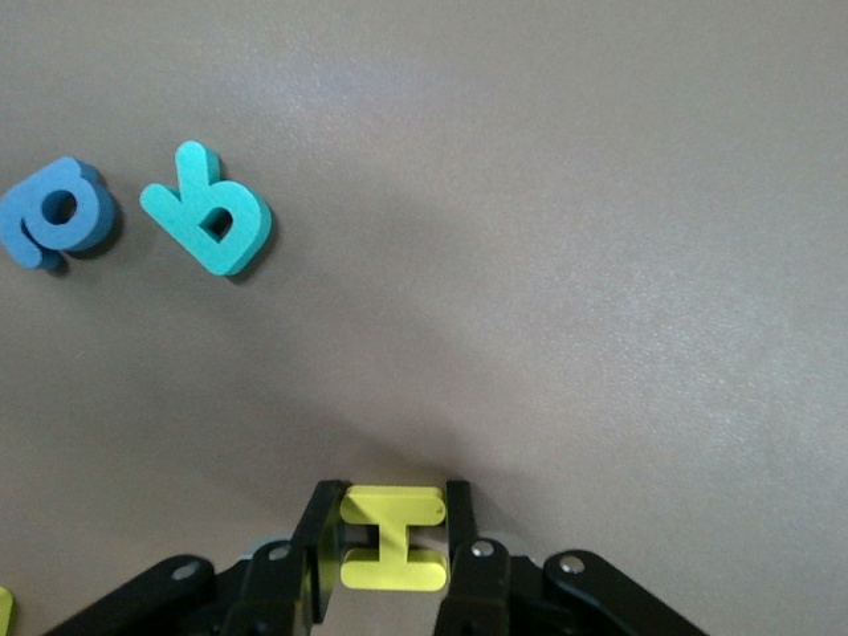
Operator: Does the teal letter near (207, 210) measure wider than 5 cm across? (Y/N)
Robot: N
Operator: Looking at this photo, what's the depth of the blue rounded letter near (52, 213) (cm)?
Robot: 15.3 cm
